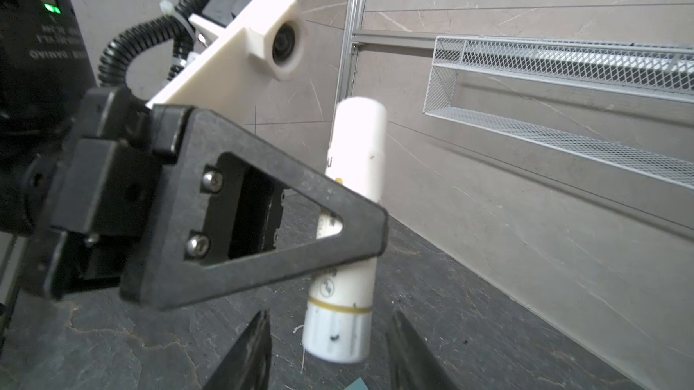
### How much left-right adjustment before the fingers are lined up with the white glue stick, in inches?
0.2 inches to the right

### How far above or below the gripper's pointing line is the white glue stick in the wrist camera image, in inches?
0.4 inches up

